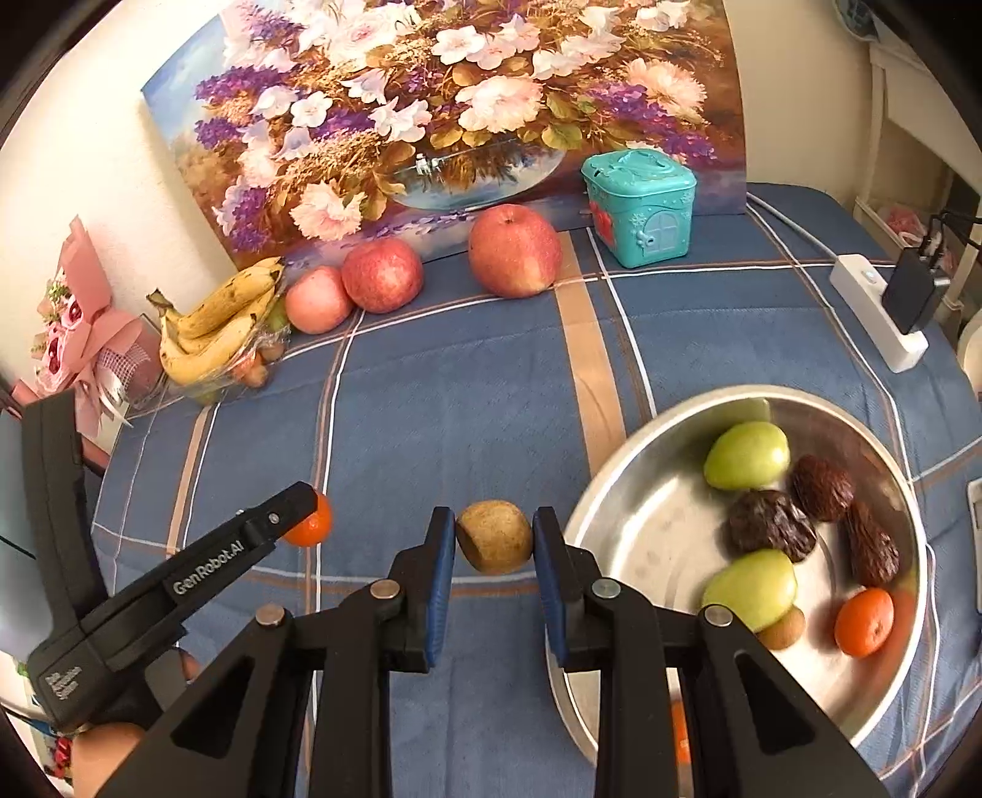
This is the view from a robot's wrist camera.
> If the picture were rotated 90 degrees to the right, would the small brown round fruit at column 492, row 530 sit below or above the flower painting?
below
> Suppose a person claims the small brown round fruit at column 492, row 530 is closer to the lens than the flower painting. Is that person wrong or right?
right
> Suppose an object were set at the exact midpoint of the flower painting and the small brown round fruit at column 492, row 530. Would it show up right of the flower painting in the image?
yes
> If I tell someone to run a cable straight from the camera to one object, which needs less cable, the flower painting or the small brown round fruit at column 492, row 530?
the small brown round fruit
